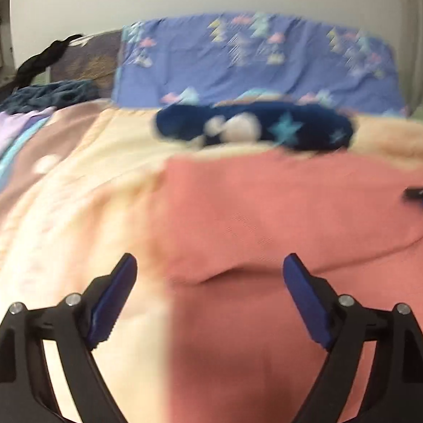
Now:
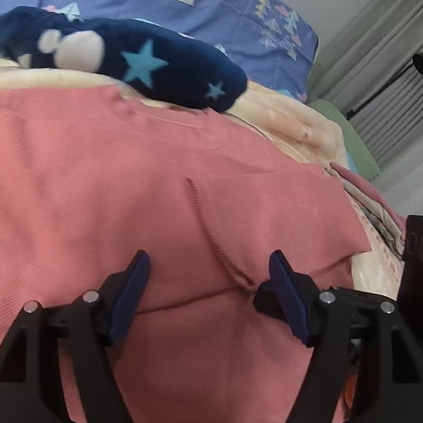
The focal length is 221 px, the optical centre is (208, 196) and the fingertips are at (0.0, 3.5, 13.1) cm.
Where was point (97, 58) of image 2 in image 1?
[258, 132]
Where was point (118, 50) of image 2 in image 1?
[270, 122]
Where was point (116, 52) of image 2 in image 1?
[269, 124]
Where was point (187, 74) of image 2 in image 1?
[317, 128]
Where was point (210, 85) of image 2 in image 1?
[334, 132]
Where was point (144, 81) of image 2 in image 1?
[292, 140]
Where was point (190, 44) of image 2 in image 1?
[309, 107]
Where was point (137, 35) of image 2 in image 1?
[278, 109]
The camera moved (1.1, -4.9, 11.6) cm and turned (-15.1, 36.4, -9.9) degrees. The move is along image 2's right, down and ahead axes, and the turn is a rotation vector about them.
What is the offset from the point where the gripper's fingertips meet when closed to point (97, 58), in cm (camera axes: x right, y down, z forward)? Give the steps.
Match in image 1: (258, 132)
Lens distortion: too large to triangulate
Estimated depth ≈ 18.0 cm
Right of the camera ≈ -11.8 cm
Down from the camera ≈ -14.6 cm
Offset = (right, down, depth) - fingertips = (-11.8, -14.6, 18.0) - (0.0, 3.5, 13.1) = (-11.8, -18.1, 4.9) cm
Would the fingertips close on that exact spot? no
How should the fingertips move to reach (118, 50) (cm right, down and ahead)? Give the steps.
Match in image 1: (270, 122)
Lens distortion: too large to triangulate
Estimated depth ≈ 18.4 cm
Right of the camera ≈ -9.6 cm
Down from the camera ≈ -15.6 cm
Offset = (right, down, depth) - fingertips = (-9.6, -15.6, 18.4) - (0.0, 3.5, 13.1) = (-9.6, -19.1, 5.3) cm
Would the fingertips close on that exact spot? no
